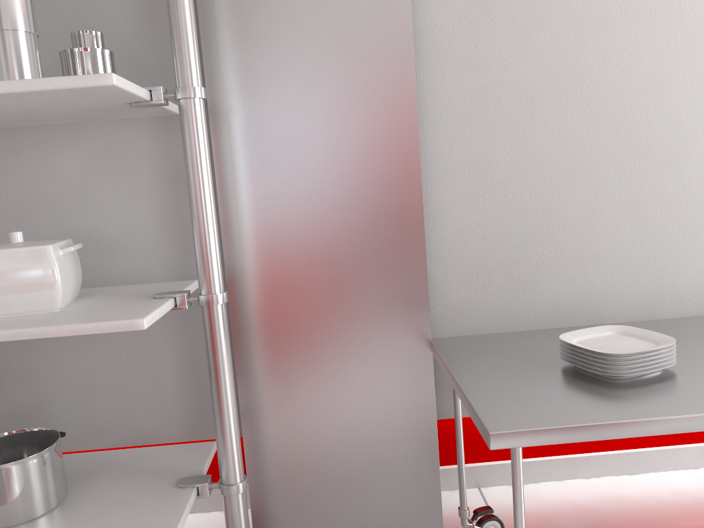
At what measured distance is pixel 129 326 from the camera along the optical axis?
130 centimetres

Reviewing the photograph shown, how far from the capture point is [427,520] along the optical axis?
193cm

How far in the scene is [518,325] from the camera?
1926mm

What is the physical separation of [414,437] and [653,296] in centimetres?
88

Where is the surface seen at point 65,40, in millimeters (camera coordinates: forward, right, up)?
(1769, -831, 647)

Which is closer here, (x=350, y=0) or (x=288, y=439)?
(x=350, y=0)

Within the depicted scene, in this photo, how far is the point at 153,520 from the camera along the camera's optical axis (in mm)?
1459

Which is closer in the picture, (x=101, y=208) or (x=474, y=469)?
(x=101, y=208)

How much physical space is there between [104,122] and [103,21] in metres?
0.28

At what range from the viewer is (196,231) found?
4.97ft

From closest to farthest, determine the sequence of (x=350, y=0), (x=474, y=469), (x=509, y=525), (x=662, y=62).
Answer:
(x=350, y=0) → (x=662, y=62) → (x=509, y=525) → (x=474, y=469)

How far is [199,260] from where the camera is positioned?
1528mm

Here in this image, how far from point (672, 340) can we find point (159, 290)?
1.30 meters

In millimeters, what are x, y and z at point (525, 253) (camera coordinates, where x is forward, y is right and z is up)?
(1897, 540, 33)

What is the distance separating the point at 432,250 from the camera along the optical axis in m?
1.89

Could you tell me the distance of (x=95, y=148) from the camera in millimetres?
1812

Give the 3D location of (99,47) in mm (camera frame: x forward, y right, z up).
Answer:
(1502, -622, 533)

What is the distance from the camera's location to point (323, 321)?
183 centimetres

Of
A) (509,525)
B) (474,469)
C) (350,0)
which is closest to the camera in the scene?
(350,0)

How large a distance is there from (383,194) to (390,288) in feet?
0.92

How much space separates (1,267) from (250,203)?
658mm

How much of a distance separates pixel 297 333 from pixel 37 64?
0.97 m
